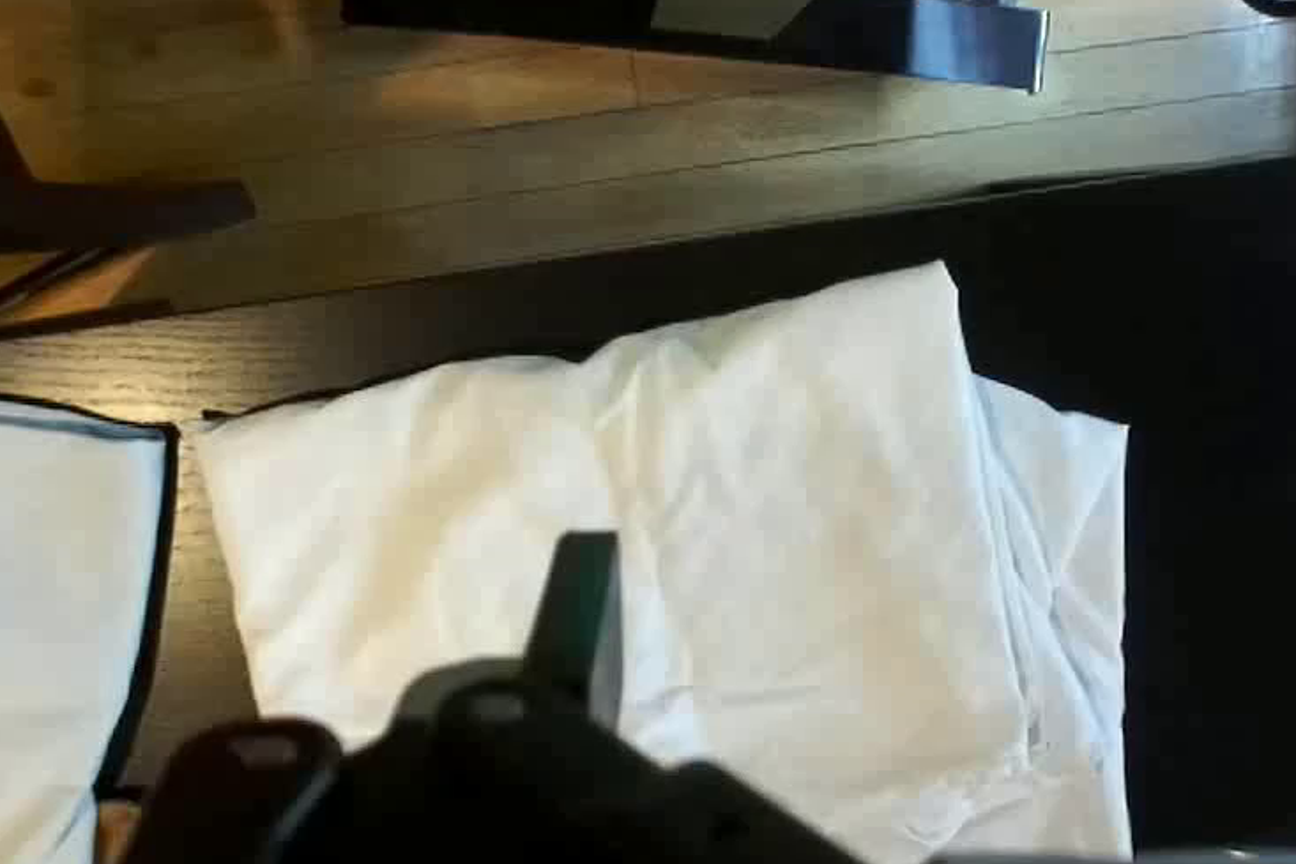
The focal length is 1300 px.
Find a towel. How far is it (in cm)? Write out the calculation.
Pixel: (858, 507)
Edges: (237, 616), (1121, 553)
Apparent size = sqrt((1121 - 237)**2 + (616 - 553)**2) = 886 px
Real size ~ 38.7 cm
Depth = focal length * real size / apparent size = 1300 * 38.7 / 886 = 56.8 cm
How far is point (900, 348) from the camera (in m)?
0.541
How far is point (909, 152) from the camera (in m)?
1.337
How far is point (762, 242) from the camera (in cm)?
55.8
